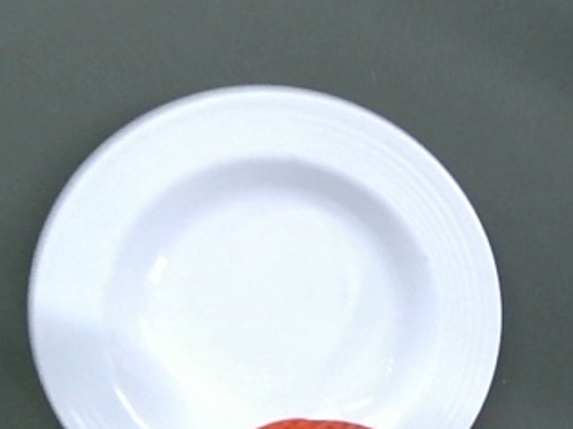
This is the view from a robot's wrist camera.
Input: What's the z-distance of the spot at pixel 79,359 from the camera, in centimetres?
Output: 34.2
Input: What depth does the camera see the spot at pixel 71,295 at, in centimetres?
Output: 33.8
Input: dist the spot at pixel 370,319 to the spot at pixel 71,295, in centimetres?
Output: 14.3
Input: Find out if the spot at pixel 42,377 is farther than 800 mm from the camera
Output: No.
